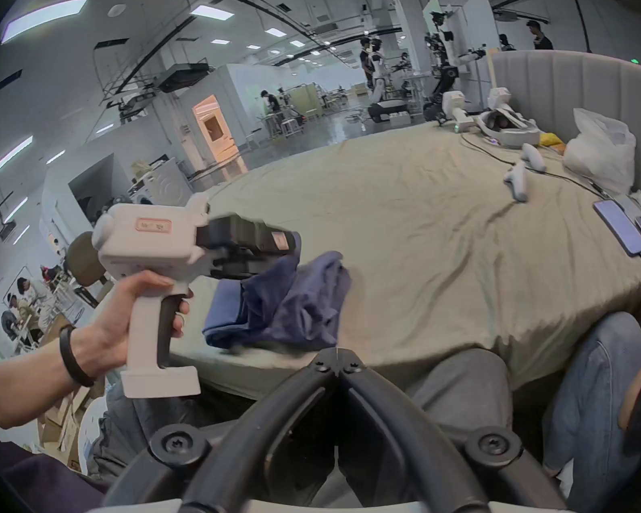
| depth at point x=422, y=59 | 141.0 inches |
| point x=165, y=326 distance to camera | 7.2 inches |
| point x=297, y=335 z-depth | 11.0 inches |
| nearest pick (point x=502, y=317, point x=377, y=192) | point x=502, y=317 |
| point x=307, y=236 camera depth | 19.5 inches |
